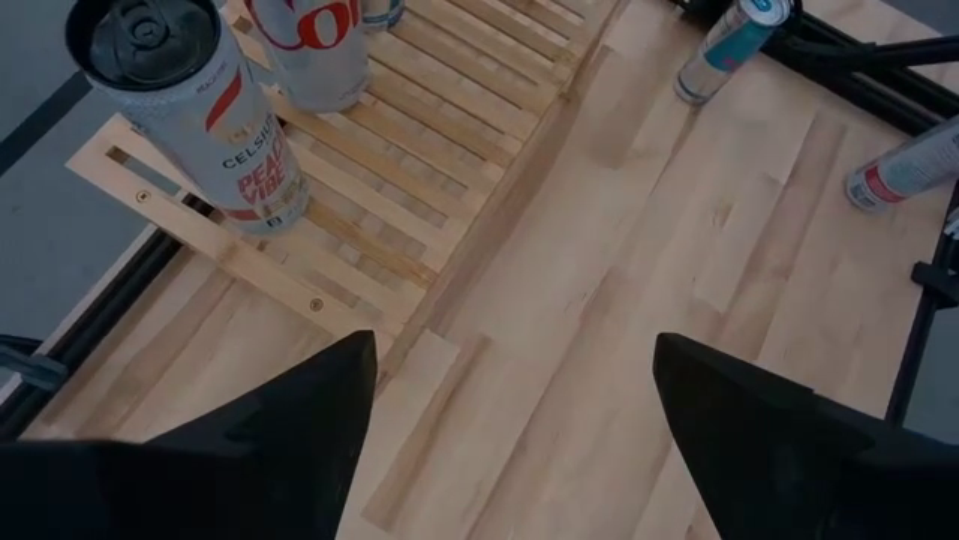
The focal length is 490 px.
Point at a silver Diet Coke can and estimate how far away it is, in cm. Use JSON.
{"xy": [310, 29], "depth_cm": 27.0}
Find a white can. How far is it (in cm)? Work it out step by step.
Pixel: (917, 165)
Edges: (898, 147), (921, 193)
Span in pixels = sqrt((921 - 898)^2 + (193 - 147)^2) = 51 px
Actual span ≈ 5.5 cm
Distance from the camera = focal length * actual span / span in pixels = 490 * 5.5 / 51 = 52.8 cm
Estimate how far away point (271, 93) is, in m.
0.347
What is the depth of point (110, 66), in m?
0.180
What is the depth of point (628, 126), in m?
0.580
